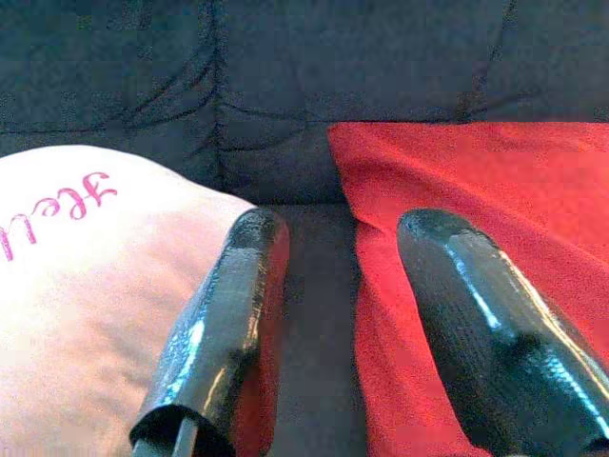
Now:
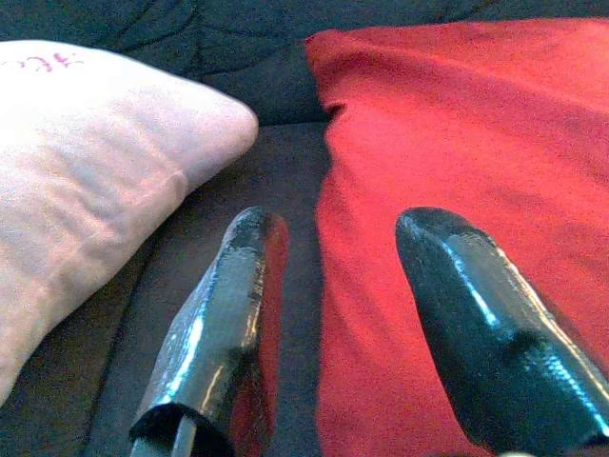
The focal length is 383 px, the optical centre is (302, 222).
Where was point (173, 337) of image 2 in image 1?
on the gripper
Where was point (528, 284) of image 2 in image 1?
on the gripper
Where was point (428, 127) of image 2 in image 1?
hidden
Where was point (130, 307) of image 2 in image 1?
out of view
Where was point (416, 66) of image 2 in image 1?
[450, 193]
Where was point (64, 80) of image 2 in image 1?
[99, 227]
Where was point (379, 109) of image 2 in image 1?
hidden
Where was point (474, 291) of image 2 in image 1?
on the gripper
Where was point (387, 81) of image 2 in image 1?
hidden
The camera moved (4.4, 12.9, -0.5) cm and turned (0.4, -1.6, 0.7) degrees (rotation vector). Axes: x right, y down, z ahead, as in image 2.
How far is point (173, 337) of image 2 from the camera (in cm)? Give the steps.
Match in image 1: it moves with the camera, so can't triangulate
Estimated depth ≈ 6.2 cm
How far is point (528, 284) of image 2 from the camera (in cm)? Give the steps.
Match in image 1: it moves with the camera, so can't triangulate
Estimated depth ≈ 6.5 cm
